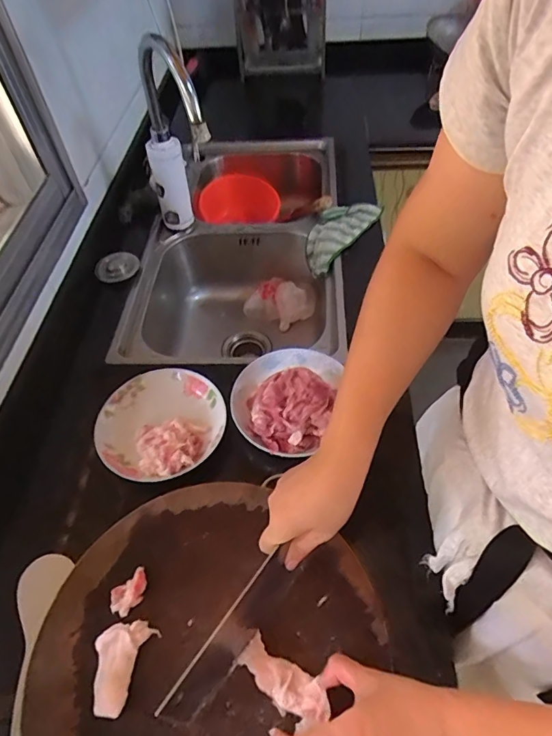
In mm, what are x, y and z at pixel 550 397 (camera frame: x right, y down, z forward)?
(156, 17, 257)

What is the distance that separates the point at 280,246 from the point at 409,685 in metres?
0.804

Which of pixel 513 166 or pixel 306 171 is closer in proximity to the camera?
pixel 513 166

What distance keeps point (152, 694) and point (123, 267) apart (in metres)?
0.671

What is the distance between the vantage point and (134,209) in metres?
1.000

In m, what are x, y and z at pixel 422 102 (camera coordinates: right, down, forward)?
(0.451, -0.817, 1.390)

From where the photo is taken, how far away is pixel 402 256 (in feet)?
1.344

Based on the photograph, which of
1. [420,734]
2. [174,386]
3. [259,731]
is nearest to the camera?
[420,734]

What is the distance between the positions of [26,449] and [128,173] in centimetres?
64.6

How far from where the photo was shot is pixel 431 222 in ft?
1.280

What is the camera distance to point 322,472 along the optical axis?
1.348 ft

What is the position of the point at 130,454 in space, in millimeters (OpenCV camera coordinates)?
(-197, 117, 612)

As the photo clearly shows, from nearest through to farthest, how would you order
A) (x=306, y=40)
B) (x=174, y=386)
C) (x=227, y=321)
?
(x=174, y=386) → (x=227, y=321) → (x=306, y=40)

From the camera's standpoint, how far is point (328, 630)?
451mm

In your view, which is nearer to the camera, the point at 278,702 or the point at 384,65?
the point at 278,702

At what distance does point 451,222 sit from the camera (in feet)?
1.257

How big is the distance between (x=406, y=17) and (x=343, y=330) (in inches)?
45.75

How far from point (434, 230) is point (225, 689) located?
1.513 ft

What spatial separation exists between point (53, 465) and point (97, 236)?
17.18 inches

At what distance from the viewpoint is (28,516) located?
26.14 inches

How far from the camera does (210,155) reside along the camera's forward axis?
1.145 metres

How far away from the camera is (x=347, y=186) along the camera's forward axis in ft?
4.908

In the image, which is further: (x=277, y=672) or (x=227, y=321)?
(x=227, y=321)
